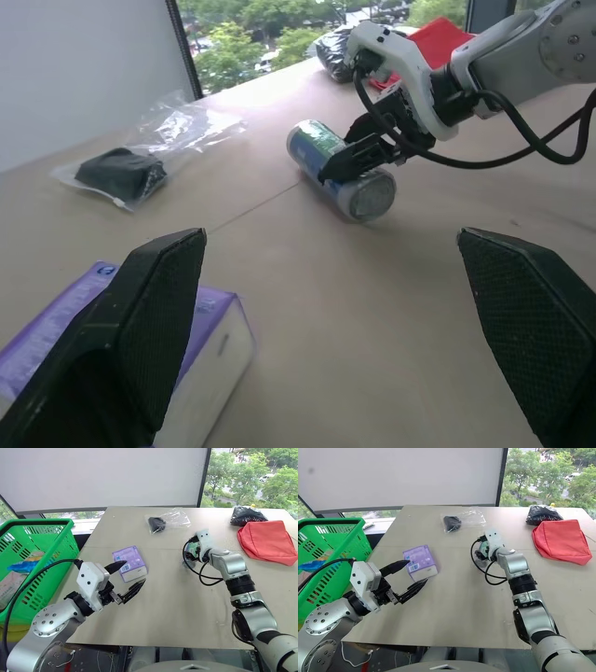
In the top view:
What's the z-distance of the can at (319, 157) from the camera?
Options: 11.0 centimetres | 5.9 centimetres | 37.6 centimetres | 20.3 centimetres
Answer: 37.6 centimetres
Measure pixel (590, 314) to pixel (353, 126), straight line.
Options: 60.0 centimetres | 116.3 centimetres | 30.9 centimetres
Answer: 30.9 centimetres
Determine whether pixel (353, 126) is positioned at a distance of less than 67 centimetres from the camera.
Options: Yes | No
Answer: Yes
